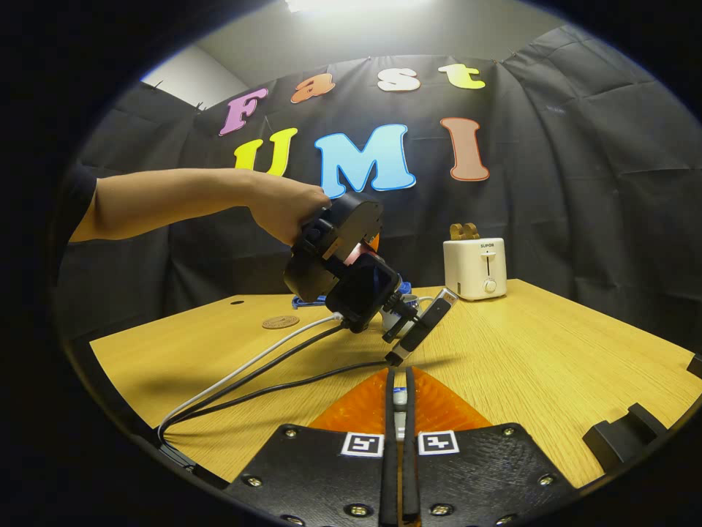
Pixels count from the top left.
The difference in camera distance, the surface at x=455, y=116 minus the surface at x=575, y=374, is 53.6 cm.
The difference in camera distance, the surface at x=489, y=189 minus the surface at x=247, y=355, is 31.6 cm.
The difference in camera distance, the surface at x=444, y=106 minus the surface at x=485, y=394, is 50.5 cm.
By my estimate, the surface at x=286, y=415 is 18.6 cm from the camera.
